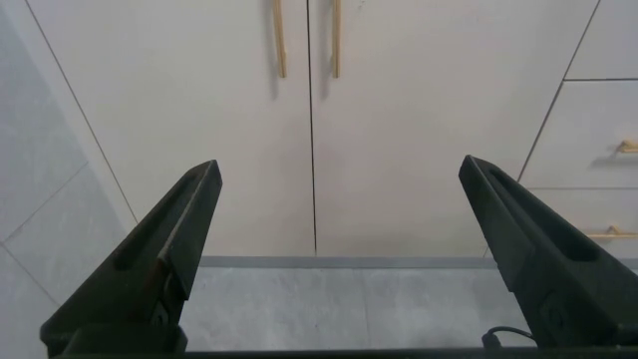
Query: Distance of the cabinet doors at (400,130) from the lens? Measure in centimetres. Just the number.
Result: 58
Query: Looking at this photo, what's the depth of point (349,145)? Measure in centimetres. Just the number.
Result: 60
Query: Point (337,83) is how far from the camera? Measure in centimetres. Just the number.
Result: 53
Query: Please report the distance between the lens and point (458,54). Measure in centimetres. Just the number.
Result: 50
Query: Along the viewing direction, how far away is point (170,17)? Measure in centimetres. Just the number.
Result: 47
Query: closer one? point (79,119) / point (592,188)
Result: point (79,119)
Query: How much is the distance from point (91,235) to the cabinet doors at (400,130)? Measure in centimetres. Just the number.
Result: 65
